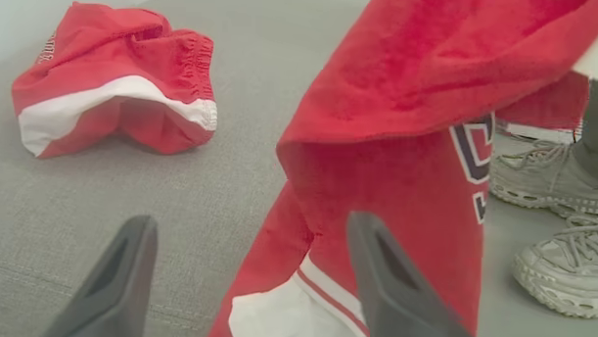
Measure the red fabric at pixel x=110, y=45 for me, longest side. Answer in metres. It's 0.155 m long.
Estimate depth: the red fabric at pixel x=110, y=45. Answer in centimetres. 38.8 cm, roughly.
